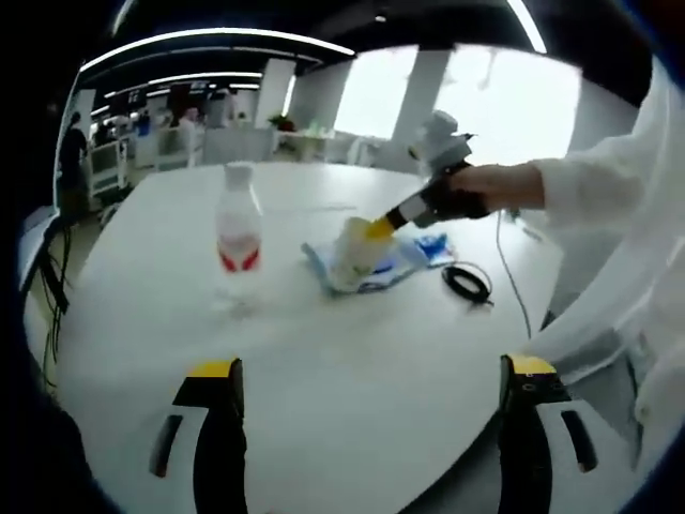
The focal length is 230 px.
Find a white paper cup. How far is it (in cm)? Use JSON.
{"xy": [358, 254], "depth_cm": 28.1}
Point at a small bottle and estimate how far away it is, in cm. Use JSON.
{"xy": [239, 213], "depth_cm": 19.9}
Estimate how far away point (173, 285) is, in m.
0.248
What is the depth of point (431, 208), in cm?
25.8
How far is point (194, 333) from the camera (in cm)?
20.5
